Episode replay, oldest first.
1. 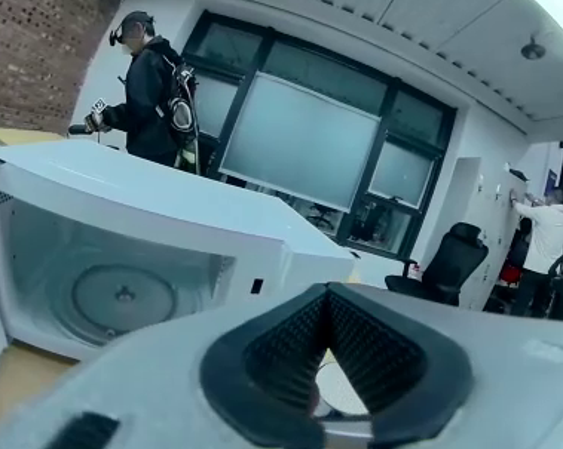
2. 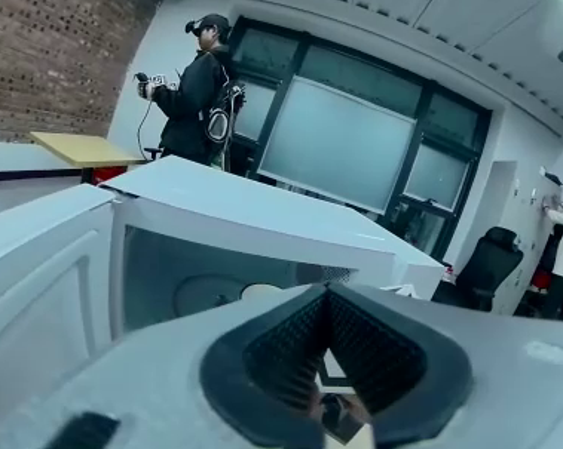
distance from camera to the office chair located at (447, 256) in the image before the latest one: 1.66 metres
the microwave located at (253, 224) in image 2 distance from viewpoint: 0.23 metres
